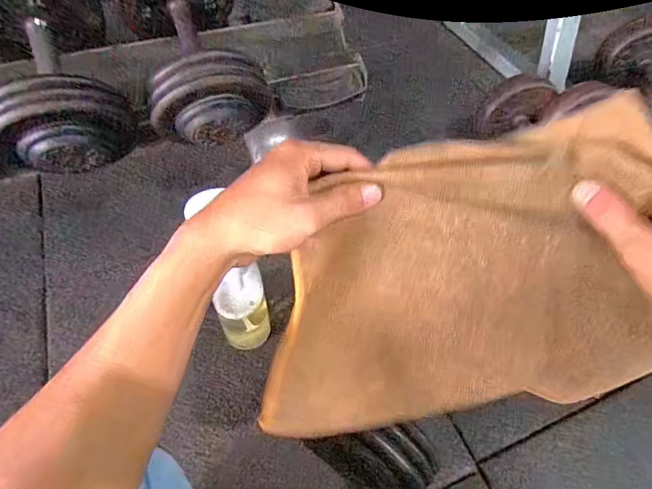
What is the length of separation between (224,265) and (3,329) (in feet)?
2.073

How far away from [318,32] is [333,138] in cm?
19.2

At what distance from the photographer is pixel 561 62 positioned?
91.7cm

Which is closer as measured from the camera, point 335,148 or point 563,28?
point 335,148

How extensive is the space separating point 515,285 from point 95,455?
0.272m

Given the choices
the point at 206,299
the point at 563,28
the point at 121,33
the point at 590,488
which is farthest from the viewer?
the point at 563,28

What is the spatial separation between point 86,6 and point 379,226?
594 millimetres

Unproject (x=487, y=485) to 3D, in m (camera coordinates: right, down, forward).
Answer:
(0.207, 0.308, 0.537)

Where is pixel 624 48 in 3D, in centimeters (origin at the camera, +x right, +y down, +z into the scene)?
(68.4, -44.8, 94.9)

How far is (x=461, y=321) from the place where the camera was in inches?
12.03

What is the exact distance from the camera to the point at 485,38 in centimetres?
112.8

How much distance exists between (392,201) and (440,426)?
393 mm

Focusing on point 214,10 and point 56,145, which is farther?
point 214,10

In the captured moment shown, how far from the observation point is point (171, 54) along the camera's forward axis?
0.661 m

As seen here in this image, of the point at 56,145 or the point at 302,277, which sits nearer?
the point at 302,277

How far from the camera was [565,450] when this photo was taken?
0.548 meters

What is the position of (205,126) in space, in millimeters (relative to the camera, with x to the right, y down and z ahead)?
(-168, -165, 608)

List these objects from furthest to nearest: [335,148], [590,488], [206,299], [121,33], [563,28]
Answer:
1. [563,28]
2. [121,33]
3. [590,488]
4. [335,148]
5. [206,299]

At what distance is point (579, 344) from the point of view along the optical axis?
0.901 ft

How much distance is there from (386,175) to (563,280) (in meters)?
0.138

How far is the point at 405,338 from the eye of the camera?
32.1 cm

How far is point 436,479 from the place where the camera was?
0.537 meters

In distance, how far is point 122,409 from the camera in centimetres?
24.4
